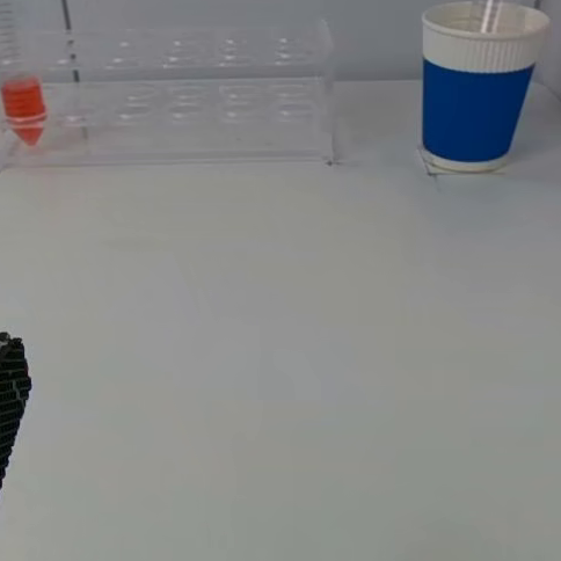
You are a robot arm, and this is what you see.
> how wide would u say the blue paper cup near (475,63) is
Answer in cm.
6.4 cm
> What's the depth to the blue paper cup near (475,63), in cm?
45.0 cm
